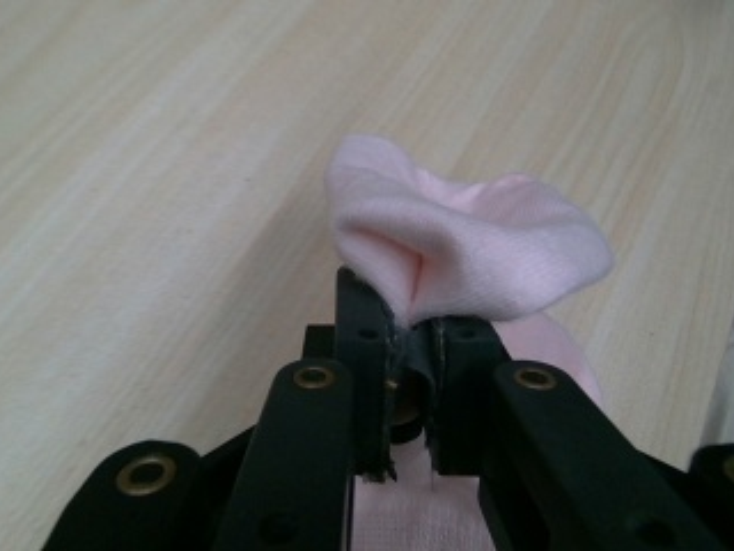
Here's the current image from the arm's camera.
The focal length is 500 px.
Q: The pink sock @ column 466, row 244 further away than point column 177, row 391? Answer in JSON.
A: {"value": false}
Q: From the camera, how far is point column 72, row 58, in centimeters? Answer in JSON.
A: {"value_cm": 17.3}
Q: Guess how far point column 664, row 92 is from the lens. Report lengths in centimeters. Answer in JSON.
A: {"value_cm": 21.1}
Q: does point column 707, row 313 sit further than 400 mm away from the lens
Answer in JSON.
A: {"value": false}
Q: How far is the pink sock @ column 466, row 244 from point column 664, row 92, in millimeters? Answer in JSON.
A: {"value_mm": 175}
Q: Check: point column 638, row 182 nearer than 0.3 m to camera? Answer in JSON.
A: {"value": true}
